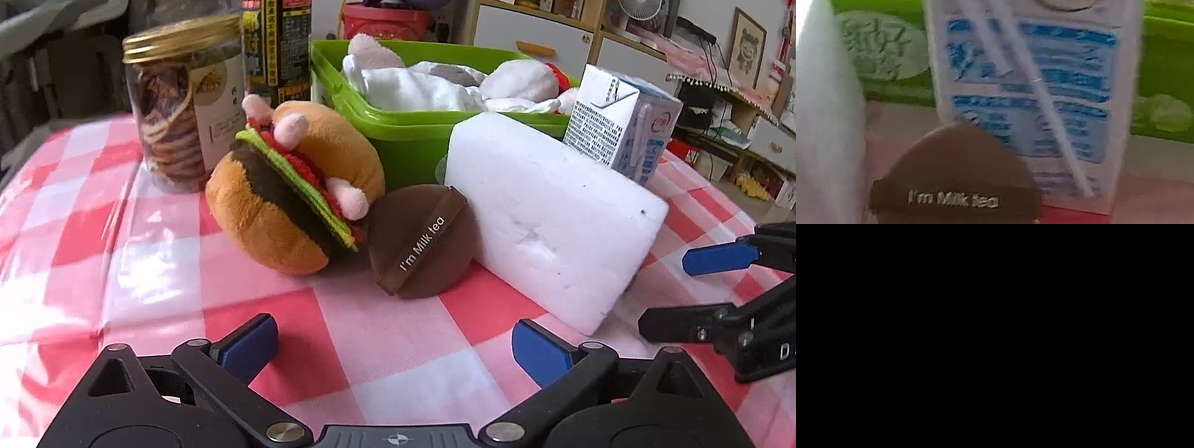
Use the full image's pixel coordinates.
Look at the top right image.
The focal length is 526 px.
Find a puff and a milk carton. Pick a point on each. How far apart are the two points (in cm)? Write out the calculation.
Puff: at (956, 204), depth ~ 17.1 cm
Milk carton: at (1033, 58), depth ~ 15.6 cm
Difference across the image ~ 5.1 cm
Depth difference = 17.1 - 15.6 = 1.5 cm
Total distance = sqrt(difference across the image**2 + depth difference**2) = sqrt(5.1**2 + 1.5**2) = 5.3 cm
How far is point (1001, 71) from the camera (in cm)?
16.1
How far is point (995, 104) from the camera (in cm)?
17.1
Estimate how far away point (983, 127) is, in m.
0.179
